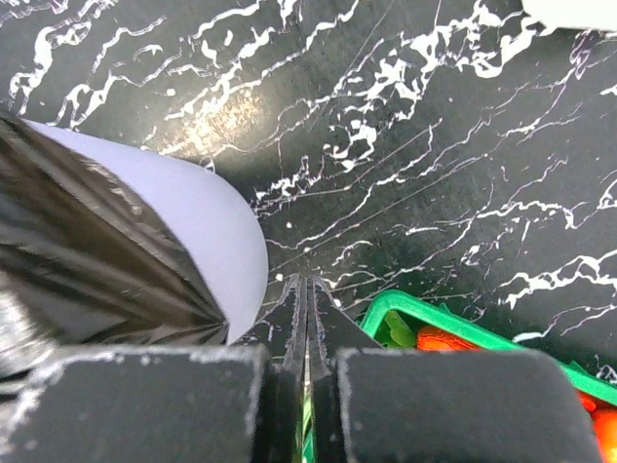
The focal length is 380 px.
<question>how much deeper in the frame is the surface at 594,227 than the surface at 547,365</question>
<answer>Roughly 28.3 centimetres.</answer>
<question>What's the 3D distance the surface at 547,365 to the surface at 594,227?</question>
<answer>35.8 centimetres or so.</answer>
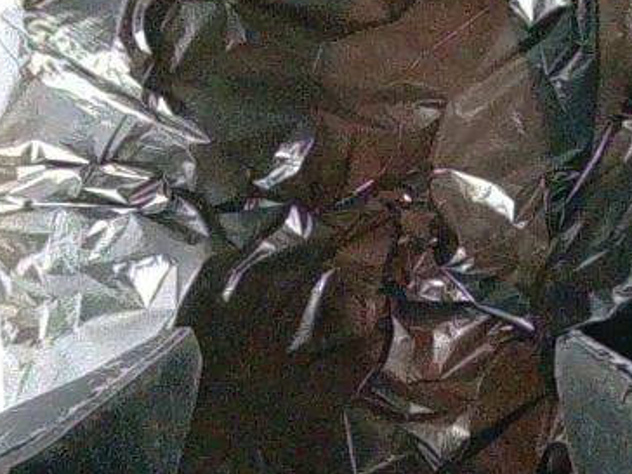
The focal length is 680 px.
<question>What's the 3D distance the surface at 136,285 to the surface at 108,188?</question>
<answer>2.4 centimetres or so.</answer>
